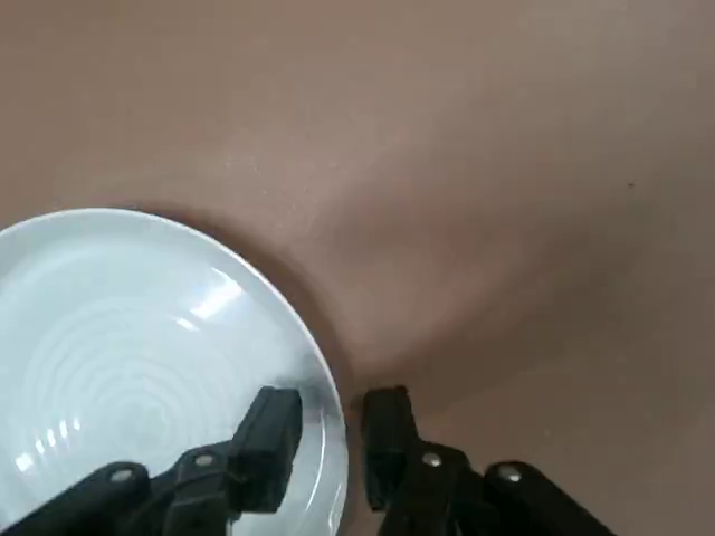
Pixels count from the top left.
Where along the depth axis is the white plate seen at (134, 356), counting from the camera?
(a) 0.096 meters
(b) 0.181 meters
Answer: b
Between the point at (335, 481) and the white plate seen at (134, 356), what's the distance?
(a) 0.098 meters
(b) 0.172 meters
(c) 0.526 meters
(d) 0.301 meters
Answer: a
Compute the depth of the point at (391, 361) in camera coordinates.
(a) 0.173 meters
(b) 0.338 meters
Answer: a
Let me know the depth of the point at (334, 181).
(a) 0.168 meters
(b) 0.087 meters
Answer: a
